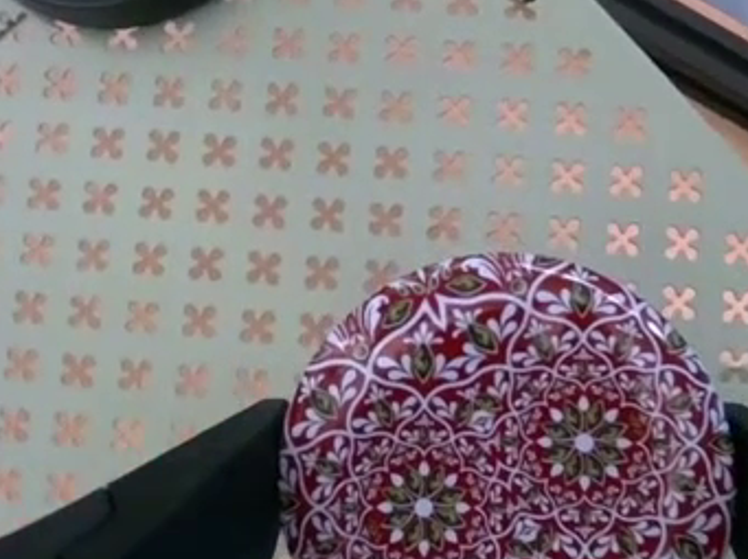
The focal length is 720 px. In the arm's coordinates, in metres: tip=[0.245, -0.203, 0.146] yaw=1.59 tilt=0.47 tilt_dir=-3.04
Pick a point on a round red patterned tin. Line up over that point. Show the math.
Round red patterned tin: at (505, 468)
Going straight down, the gripper lands at: (509, 431)
Offset right in the picture ≈ -0.002 m
Offset up in the picture ≈ -0.004 m
Picture right, in the arm's axes = (cos(yaw), sin(yaw)) = (cos(1.59), sin(1.59)) = (-0.019, 1.000)
Picture up, in the arm's axes = (-sin(yaw), cos(yaw)) = (-1.000, -0.019)
Move = offset right × picture right + offset up × picture up = -0.002 × (-0.019, 1.000) + (-0.004) × (-1.000, -0.019) = (0.004, -0.002) m
Goal = tip + move = (0.245, -0.203) + (0.004, -0.002) = (0.249, -0.205) m
Distance to move = √(0.004² + (-0.002)²) = 0.004 m
Lined up to begin with (within 0.02 m)? 0.004 < 0.02, so yes
